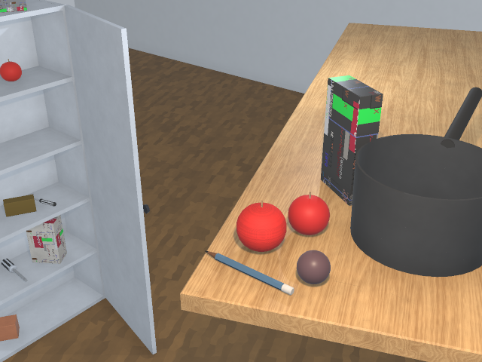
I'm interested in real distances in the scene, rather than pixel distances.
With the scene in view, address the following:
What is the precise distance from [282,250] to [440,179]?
279 millimetres

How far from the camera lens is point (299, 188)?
95.0 centimetres

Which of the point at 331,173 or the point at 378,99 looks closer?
the point at 378,99

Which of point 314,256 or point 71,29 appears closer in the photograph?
point 314,256

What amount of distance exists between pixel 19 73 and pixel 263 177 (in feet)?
3.312

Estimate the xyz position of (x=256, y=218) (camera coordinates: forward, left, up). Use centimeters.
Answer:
(75.8, -2.0, -4.9)

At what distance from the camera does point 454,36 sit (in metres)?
1.844

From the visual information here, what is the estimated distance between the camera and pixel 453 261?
730 mm

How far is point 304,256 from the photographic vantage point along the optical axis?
71.6 centimetres

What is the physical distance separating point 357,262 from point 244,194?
23.7cm

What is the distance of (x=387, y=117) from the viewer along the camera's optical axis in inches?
48.43

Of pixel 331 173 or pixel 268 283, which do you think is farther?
pixel 331 173

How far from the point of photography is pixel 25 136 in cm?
184.5

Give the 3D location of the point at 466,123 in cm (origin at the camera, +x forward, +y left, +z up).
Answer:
(88.7, -34.8, 8.9)

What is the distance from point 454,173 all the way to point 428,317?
27.3 centimetres

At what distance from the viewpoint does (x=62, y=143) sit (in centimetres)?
179.3

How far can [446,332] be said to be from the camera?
2.135 feet
